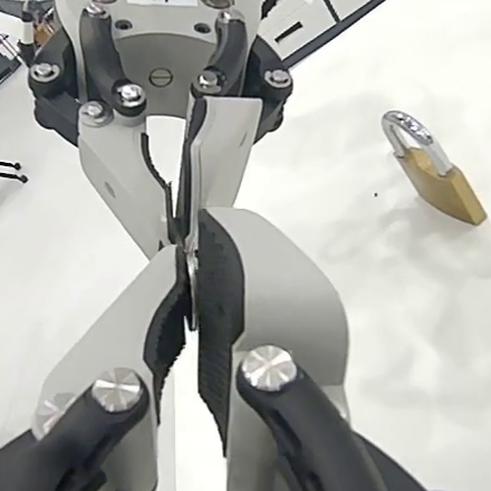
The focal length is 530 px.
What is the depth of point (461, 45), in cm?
34.1
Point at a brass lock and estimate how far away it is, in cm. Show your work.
Pixel: (441, 183)
Opposite edges: (386, 114), (473, 225)
Span in pixels = √((473 - 386)² + (225 - 114)²) = 141 px
Real span ≈ 6.6 cm
Depth = focal length · real span / span in pixels = 530 · 6.6 / 141 = 24.8 cm
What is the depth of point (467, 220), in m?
0.25
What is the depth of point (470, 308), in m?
0.22
